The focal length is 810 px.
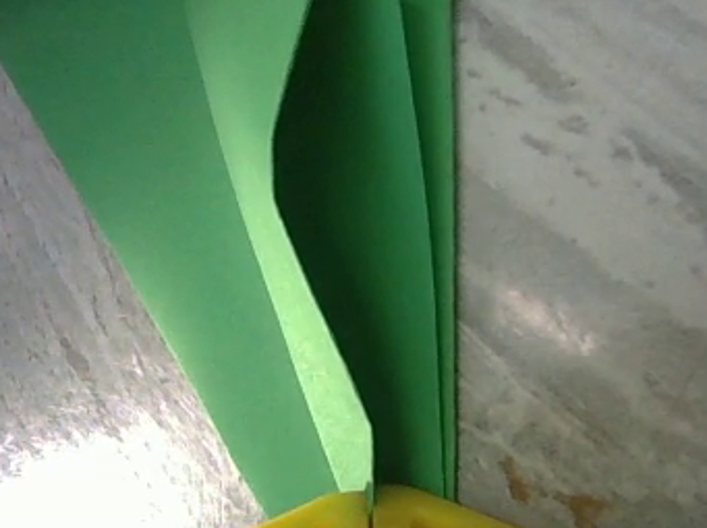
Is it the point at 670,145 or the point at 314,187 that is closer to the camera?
the point at 670,145

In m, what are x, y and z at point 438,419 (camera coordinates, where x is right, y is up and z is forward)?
(0.009, -0.017, 0.087)

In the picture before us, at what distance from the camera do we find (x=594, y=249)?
7.3 centimetres

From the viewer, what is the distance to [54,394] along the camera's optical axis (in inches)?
6.16

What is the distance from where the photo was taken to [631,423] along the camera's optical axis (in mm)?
73

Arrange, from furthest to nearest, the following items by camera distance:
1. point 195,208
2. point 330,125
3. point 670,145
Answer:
point 195,208
point 330,125
point 670,145

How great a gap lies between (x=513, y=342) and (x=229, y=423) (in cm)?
4.8

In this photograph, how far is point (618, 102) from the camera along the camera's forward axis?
0.068 metres

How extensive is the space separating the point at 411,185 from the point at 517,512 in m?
0.035

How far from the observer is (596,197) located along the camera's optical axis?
2.82 inches

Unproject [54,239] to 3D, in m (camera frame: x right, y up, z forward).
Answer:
(-0.054, 0.005, 0.146)

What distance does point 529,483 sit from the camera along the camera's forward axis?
0.082 meters

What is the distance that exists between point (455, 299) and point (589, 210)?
18 mm

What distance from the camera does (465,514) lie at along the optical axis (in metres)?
0.084

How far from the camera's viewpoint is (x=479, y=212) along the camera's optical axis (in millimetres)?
81

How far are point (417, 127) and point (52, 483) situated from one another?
120 mm

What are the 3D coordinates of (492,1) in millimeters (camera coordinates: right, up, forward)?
(13, 25, 75)

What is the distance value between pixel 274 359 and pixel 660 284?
0.051m

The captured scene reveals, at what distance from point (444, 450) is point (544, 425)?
13mm

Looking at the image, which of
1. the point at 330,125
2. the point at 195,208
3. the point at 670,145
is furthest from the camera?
the point at 195,208

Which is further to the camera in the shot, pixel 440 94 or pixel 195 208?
pixel 195 208

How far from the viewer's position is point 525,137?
0.075m

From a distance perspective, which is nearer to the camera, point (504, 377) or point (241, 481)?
point (504, 377)
